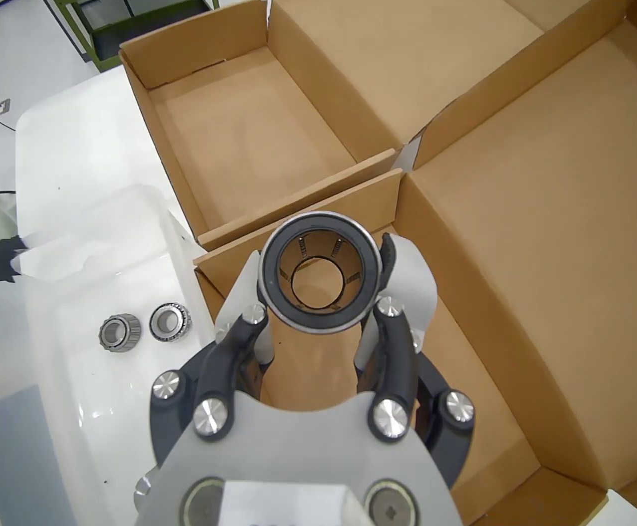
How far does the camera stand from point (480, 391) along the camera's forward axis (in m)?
0.229

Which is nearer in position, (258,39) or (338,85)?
(338,85)

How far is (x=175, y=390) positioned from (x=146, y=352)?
220mm

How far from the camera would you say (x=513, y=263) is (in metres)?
0.180

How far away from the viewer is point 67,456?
0.206 meters

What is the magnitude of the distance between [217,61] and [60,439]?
51.0cm

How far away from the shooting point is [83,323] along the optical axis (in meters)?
0.241

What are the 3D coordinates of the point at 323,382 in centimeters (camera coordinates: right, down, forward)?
(0.3, 11.4, 23.1)

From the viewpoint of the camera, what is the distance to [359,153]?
0.929 feet

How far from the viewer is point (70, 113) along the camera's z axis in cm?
31.7

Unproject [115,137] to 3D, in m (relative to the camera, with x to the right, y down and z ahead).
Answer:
(-0.284, -0.174, 0.306)

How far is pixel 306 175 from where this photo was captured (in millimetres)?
290

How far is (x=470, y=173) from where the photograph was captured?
0.629 feet

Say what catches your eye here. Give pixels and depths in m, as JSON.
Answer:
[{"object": "large cylindrical bearing", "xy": [270, 279], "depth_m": 0.096}]

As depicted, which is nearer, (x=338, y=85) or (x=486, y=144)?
(x=486, y=144)

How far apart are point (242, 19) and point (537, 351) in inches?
20.12

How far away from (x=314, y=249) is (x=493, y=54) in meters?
0.297

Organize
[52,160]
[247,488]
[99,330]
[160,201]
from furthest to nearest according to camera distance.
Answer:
[52,160]
[99,330]
[160,201]
[247,488]
